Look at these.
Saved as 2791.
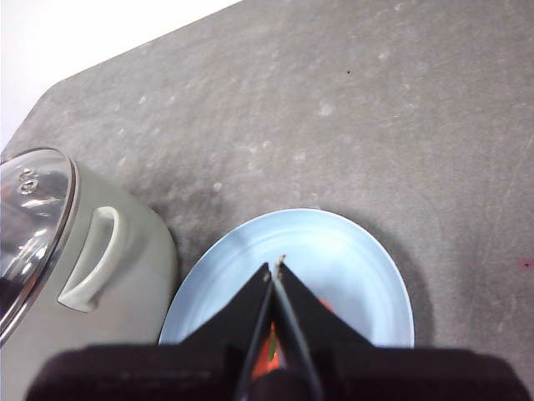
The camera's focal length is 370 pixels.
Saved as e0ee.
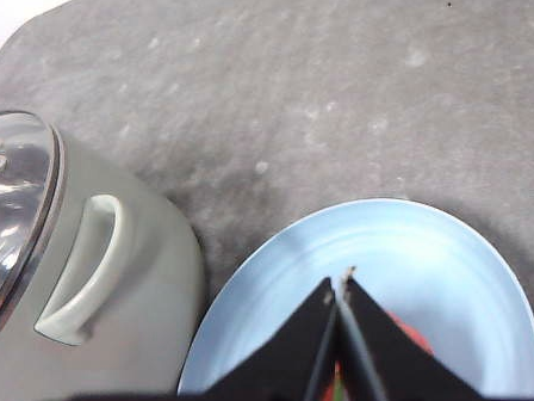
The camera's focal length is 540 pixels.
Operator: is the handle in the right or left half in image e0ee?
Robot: Left.
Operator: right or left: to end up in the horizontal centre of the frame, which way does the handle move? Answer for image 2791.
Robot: Right.
